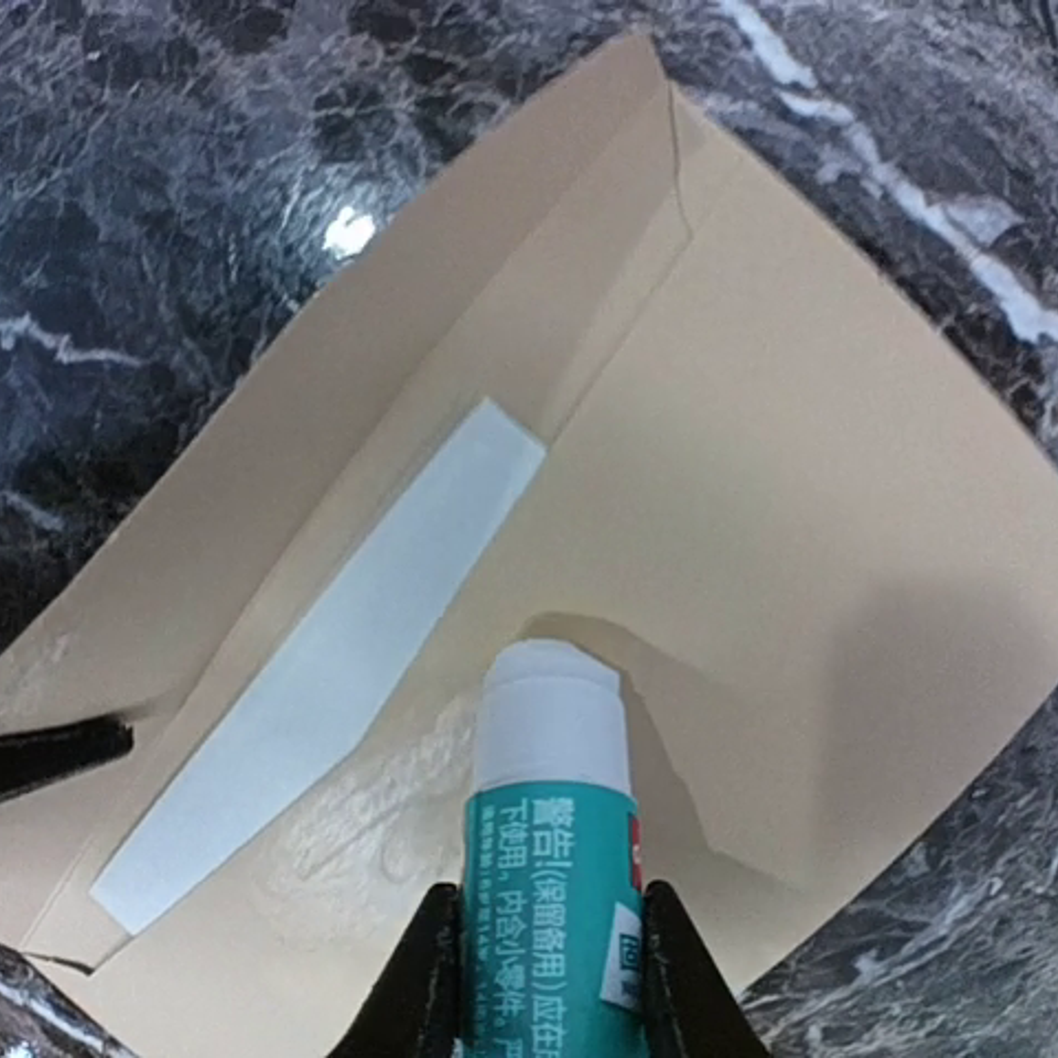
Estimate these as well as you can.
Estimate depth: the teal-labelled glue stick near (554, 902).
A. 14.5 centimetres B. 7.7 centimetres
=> B.
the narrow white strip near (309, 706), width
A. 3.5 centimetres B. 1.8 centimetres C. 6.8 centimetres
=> B.
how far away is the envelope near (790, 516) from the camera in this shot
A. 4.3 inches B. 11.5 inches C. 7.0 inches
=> A.
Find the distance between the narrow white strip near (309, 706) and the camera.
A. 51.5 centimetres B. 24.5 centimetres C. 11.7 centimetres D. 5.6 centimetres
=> C.
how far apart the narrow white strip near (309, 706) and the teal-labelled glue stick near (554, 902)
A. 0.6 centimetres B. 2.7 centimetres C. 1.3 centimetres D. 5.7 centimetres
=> D.
